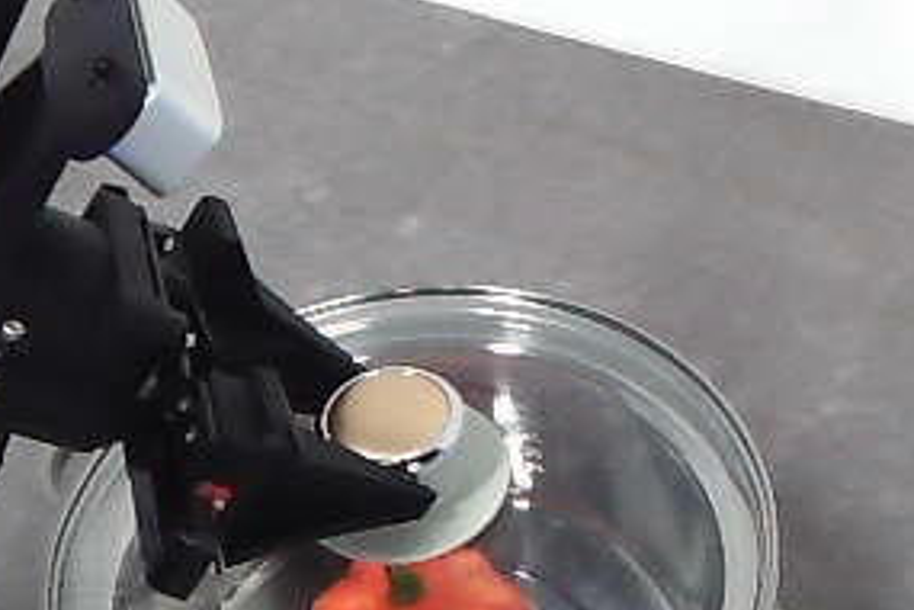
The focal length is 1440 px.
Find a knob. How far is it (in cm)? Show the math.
Position in the image: (392, 409)
Edge pixels: (415, 367), (415, 560)
Size in pixels = 560 - 367 = 193 px
Actual size ≈ 6.0 cm
Distance = focal length * actual size / size in pixels = 1440 * 6.0 / 193 = 44.8 cm
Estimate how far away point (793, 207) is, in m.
0.79
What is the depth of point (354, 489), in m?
0.41
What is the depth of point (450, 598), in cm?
50.5
